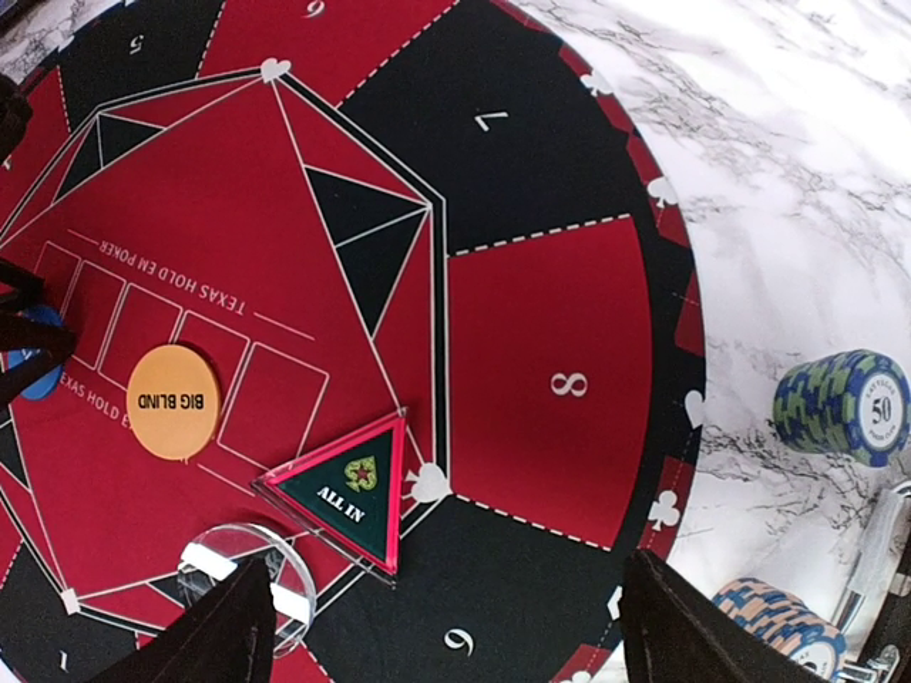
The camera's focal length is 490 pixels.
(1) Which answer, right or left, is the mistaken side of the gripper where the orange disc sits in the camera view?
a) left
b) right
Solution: b
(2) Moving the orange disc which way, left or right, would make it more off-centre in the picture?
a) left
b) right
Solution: a
